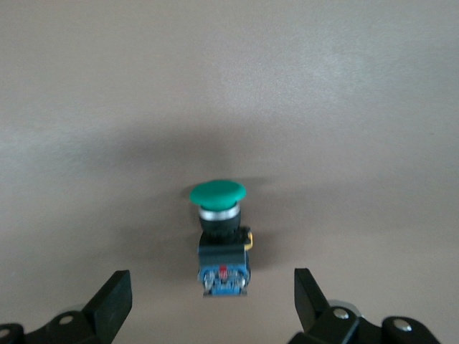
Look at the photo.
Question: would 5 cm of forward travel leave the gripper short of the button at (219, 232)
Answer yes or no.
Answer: no

